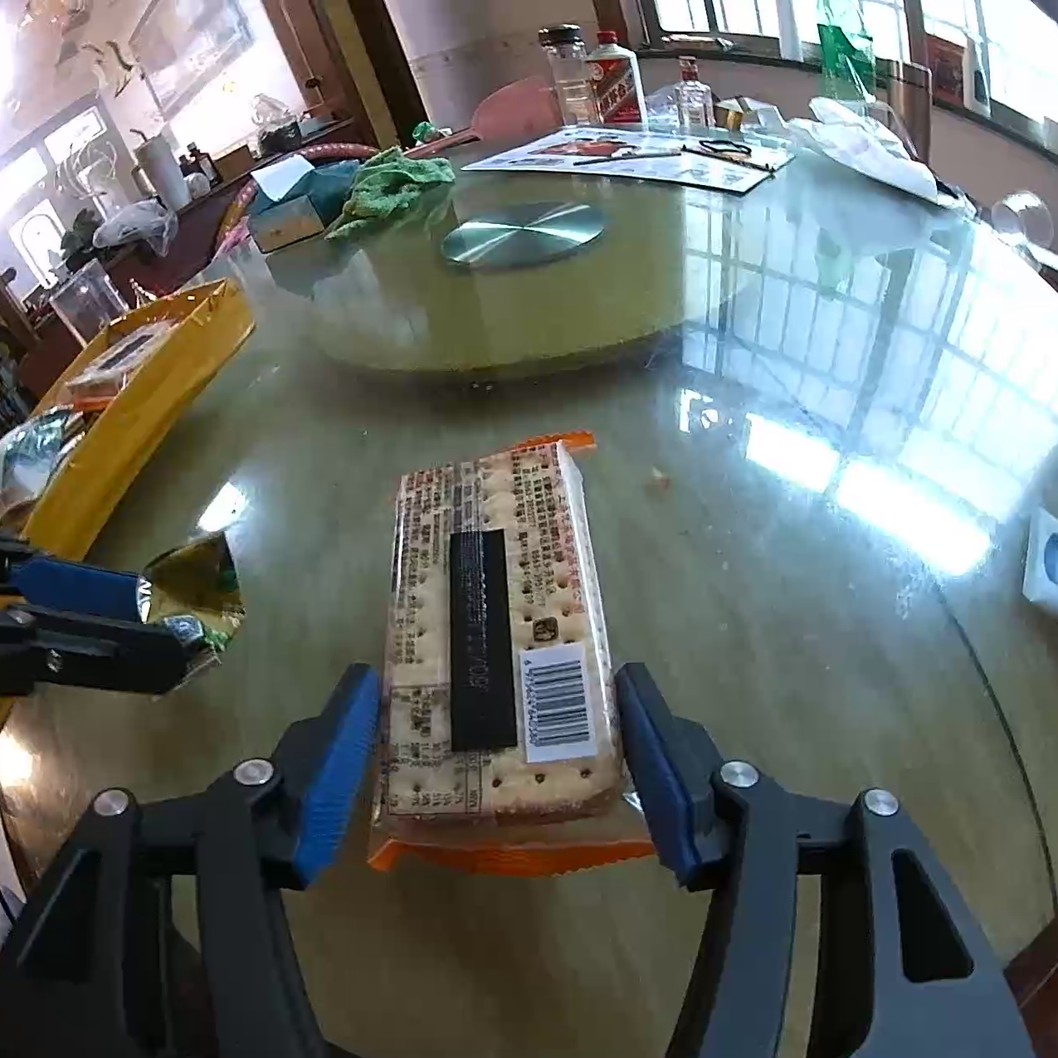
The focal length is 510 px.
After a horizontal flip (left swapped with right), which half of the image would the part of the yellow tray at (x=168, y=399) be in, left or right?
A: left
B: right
B

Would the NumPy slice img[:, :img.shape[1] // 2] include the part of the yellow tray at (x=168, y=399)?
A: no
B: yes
B

